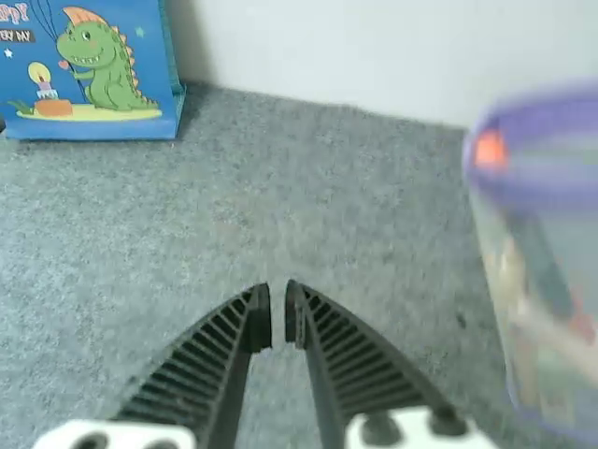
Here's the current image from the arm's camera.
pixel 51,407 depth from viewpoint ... 27.9 cm
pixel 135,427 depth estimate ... 7.4 cm
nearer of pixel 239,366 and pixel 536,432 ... pixel 239,366
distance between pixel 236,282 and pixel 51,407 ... 14.6 cm
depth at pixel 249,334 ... 11.6 cm
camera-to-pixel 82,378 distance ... 28.9 cm
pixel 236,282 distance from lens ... 32.9 cm
